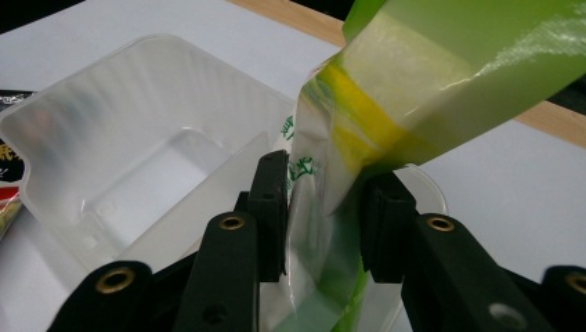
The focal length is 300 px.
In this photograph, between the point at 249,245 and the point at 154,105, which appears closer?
the point at 249,245

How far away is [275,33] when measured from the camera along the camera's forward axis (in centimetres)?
38.0

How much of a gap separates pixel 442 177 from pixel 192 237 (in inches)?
8.13

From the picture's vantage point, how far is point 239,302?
0.050 meters

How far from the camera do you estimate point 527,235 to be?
0.226 m

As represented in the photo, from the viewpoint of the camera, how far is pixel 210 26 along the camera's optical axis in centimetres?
39.1

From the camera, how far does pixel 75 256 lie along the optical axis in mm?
166

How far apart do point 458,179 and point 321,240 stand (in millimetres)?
215

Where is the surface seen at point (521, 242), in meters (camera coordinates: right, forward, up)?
(0.172, 0.223, -0.058)

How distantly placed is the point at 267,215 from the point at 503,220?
23.4cm

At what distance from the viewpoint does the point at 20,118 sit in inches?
7.19

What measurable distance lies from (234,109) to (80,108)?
0.349ft

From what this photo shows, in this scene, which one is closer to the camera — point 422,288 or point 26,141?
point 422,288

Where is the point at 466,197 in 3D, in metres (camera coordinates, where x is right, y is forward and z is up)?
(0.143, 0.246, -0.026)

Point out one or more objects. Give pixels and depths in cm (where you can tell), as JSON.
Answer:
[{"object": "pouch", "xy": [413, 89]}, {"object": "tray", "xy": [102, 76], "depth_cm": 21.0}]

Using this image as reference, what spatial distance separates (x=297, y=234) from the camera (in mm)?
87

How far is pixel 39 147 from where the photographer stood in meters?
0.199

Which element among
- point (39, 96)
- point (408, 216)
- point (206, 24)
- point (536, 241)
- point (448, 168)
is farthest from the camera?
point (206, 24)
